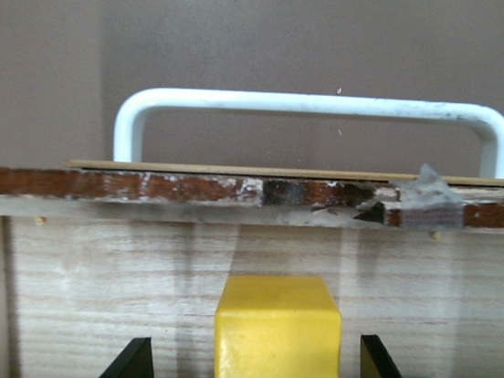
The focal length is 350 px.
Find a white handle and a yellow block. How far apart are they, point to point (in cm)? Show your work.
White handle: pixel (491, 126), depth ≈ 14.7 cm
Yellow block: pixel (278, 324), depth ≈ 13.4 cm
Gap across the image ≈ 11.9 cm
Depth gap = 14.7 - 13.4 = 1.3 cm
Straight-line distance = √(gap across the image² + depth gap²) = √(11.9² + 1.3²) = 12.0 cm
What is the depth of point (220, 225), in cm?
17.9
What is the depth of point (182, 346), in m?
0.186
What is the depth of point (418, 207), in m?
0.111
